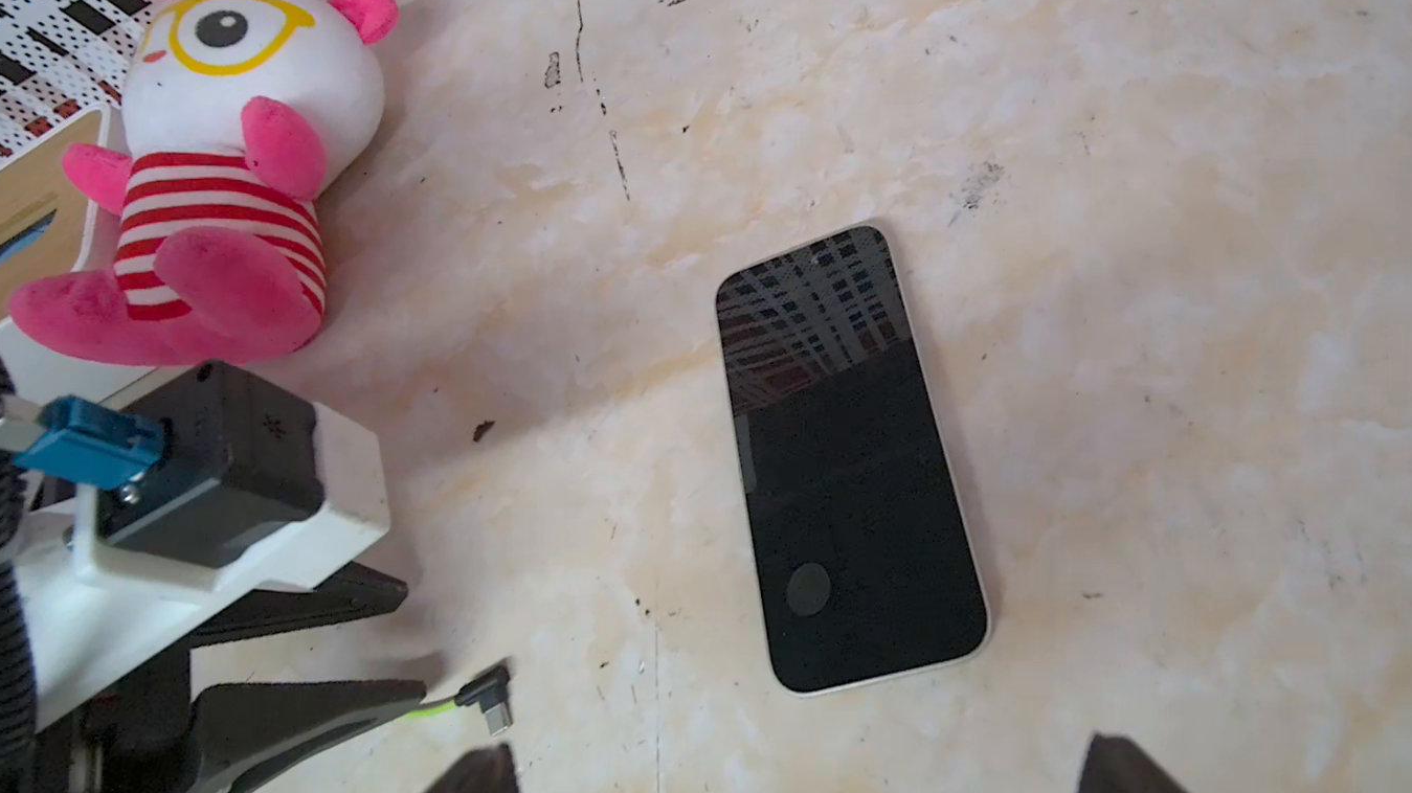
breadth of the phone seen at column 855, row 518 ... 71 millimetres
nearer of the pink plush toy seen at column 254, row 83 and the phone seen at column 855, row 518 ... The phone
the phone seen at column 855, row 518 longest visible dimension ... 150 millimetres
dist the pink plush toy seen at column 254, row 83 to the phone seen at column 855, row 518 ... 329 millimetres
